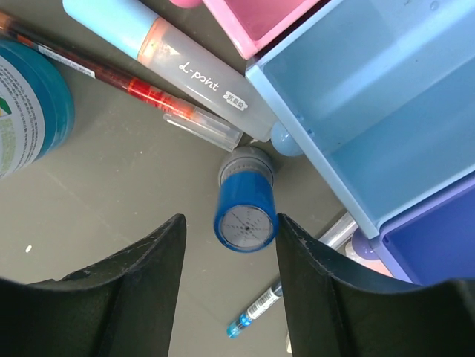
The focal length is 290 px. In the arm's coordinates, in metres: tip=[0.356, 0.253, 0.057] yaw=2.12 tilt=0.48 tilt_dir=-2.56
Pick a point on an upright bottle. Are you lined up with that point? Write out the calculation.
Upright bottle: pixel (246, 219)
Where the gripper would land: (230, 220)
Gap right in the image ≈ 0.008 m
Gap up in the image ≈ 0.013 m
Image right, in the arm's axes = (cos(yaw), sin(yaw)) = (cos(2.12), sin(2.12)) = (-0.522, 0.853)
Image up, in the arm's axes = (-sin(yaw), cos(yaw)) = (-0.853, -0.522)
Move = gap right · image right + gap up · image up = 0.008 · (-0.522, 0.853) + 0.013 · (-0.853, -0.522) = (-0.015, 0.000) m
New position = tip + move = (0.356, 0.253) + (-0.015, 0.000) = (0.341, 0.253) m
Distance to move = √((-0.015)² + 0.000²) = 0.015 m
Lined up (within 0.02 m)? 0.015 < 0.02, so yes
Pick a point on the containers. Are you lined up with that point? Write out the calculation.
Containers: pixel (307, 146)
Where the gripper would land: (230, 220)
Gap right in the image ≈ 0.025 m
Gap up in the image ≈ 0.051 m
Image right, in the arm's axes = (cos(yaw), sin(yaw)) = (cos(2.12), sin(2.12)) = (-0.522, 0.853)
Image up, in the arm's axes = (-sin(yaw), cos(yaw)) = (-0.853, -0.522)
Move = gap right · image right + gap up · image up = 0.025 · (-0.522, 0.853) + 0.051 · (-0.853, -0.522) = (-0.057, -0.005) m
New position = tip + move = (0.356, 0.253) + (-0.057, -0.005) = (0.299, 0.248) m
Distance to move = √((-0.057)² + (-0.005)²) = 0.057 m
Lined up (within 0.02 m)? 0.057 ≥ 0.02, so no
